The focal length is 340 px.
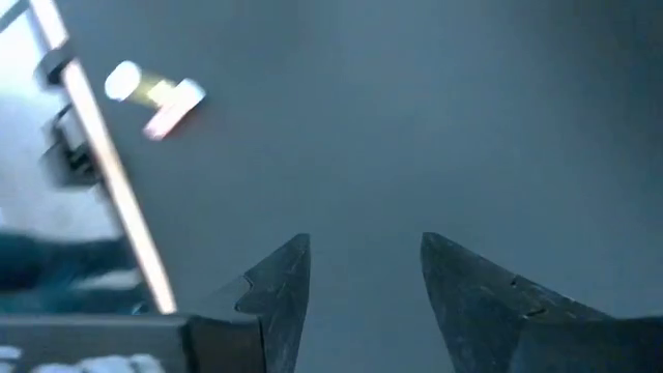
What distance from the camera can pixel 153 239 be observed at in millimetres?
397

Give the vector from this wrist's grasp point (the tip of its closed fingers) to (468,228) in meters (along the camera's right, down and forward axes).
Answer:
(0.112, 0.017, 0.191)

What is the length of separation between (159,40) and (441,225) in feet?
1.250

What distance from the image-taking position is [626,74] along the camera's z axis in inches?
10.52

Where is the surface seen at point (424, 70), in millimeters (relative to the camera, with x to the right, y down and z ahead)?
(85, -110, 311)

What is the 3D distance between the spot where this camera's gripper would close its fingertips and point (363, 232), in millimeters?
220

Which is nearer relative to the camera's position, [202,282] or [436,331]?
[436,331]

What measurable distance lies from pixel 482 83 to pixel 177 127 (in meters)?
0.327

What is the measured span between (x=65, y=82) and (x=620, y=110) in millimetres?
613

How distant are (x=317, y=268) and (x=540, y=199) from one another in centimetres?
21.3

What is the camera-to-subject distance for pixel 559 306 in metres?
0.060

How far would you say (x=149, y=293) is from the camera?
1.305ft

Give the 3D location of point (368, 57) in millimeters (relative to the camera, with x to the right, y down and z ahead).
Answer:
(35, -128, 326)

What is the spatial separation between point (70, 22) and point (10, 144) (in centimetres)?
162.5

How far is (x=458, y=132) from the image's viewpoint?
0.994 ft

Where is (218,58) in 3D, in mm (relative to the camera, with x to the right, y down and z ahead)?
(-128, -145, 371)

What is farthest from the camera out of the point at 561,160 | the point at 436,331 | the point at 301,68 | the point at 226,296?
the point at 301,68

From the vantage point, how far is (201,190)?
1.240ft

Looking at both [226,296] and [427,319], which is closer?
[226,296]

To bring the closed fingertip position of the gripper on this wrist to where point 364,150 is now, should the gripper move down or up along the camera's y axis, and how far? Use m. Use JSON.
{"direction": "up", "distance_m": 0.055}

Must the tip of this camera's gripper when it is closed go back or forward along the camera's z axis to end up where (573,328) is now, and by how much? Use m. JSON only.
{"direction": "back", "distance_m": 0.062}

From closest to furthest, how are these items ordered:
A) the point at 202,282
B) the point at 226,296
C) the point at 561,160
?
the point at 226,296, the point at 561,160, the point at 202,282

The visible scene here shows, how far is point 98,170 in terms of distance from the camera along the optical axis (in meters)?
0.412

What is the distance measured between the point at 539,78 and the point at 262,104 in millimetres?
262

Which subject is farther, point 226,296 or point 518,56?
point 518,56

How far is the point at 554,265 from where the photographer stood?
11.06 inches

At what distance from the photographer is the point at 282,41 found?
350mm
